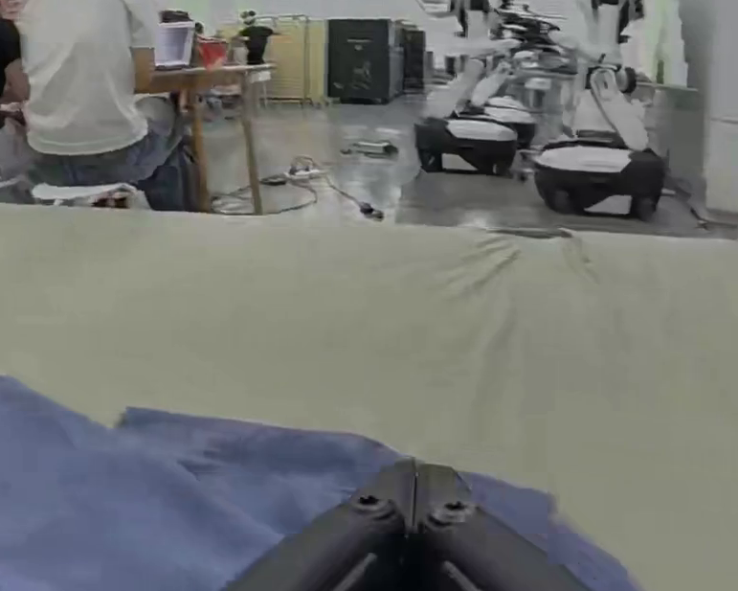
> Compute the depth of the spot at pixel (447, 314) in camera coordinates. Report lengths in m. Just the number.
0.654
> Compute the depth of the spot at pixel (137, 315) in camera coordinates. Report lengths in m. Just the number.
0.644
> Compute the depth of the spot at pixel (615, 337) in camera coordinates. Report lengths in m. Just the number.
0.584
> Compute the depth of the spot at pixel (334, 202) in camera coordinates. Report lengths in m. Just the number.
2.909
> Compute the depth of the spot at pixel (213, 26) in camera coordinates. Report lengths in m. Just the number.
6.784
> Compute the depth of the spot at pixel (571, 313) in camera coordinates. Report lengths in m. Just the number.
0.648
